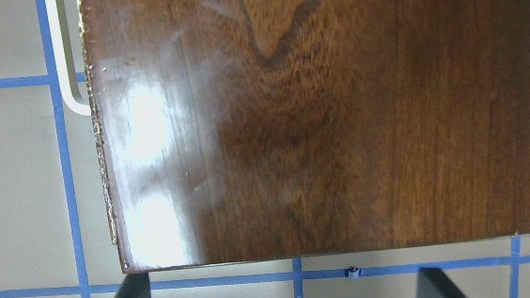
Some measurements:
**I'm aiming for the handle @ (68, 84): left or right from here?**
Easy: left.

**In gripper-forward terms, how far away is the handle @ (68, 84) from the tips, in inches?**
Estimated 5.7 inches.

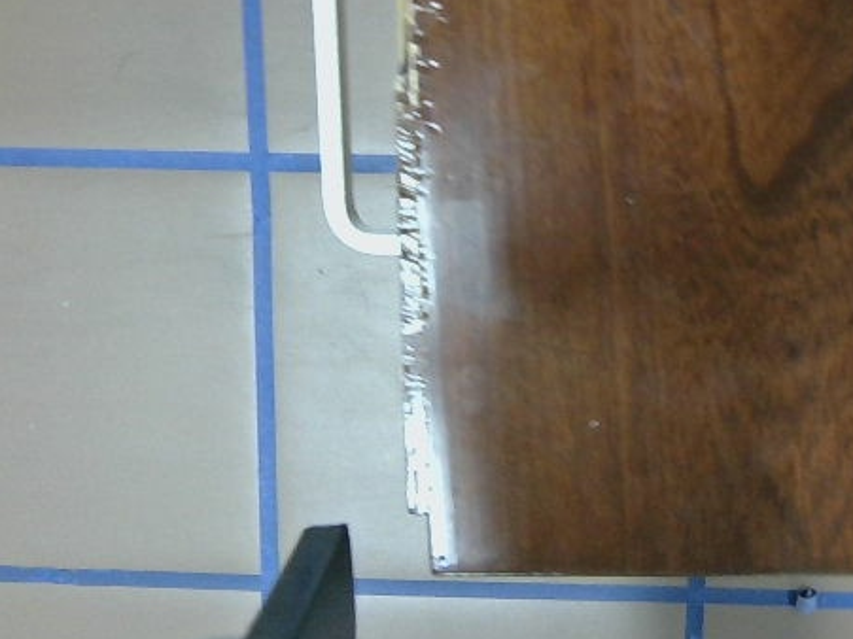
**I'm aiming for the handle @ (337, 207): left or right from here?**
Easy: left.

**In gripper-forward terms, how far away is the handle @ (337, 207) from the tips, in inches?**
Estimated 6.2 inches.

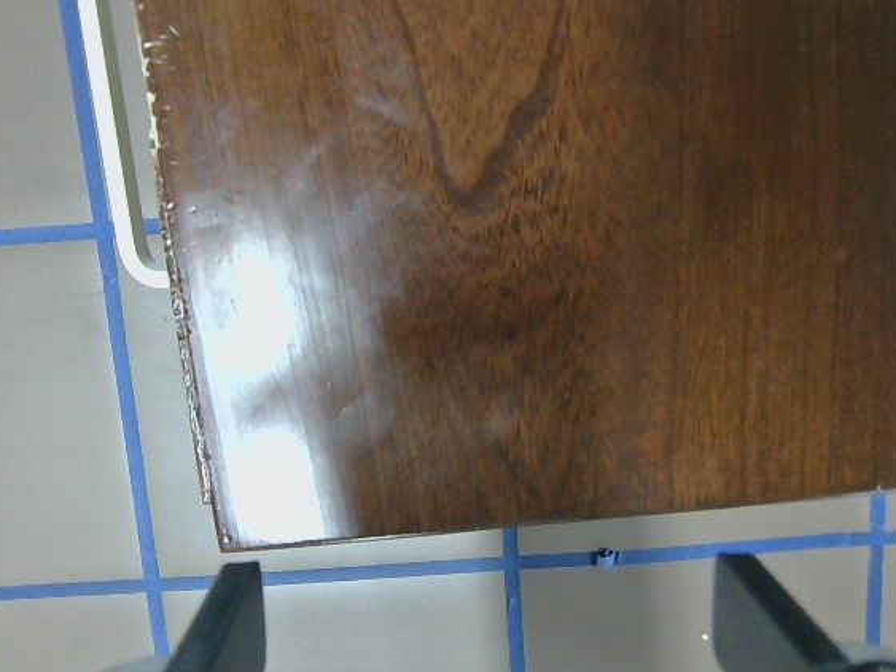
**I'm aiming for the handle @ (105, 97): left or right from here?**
Easy: left.

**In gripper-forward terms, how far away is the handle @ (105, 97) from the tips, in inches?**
Estimated 5.7 inches.

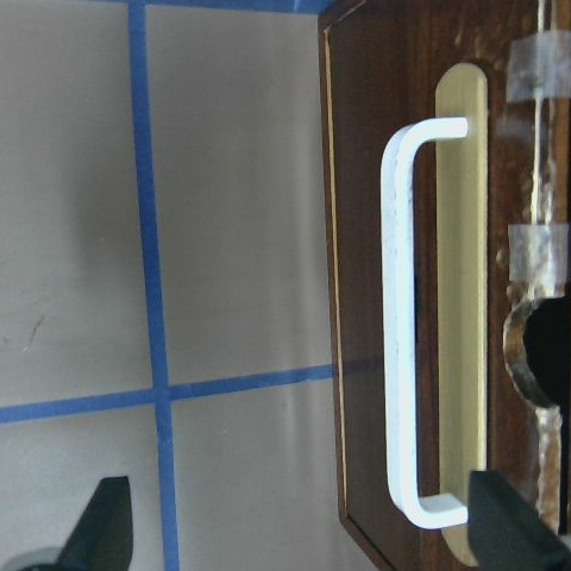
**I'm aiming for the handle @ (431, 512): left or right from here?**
Easy: right.

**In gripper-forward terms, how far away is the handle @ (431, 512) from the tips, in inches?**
Estimated 2.7 inches.

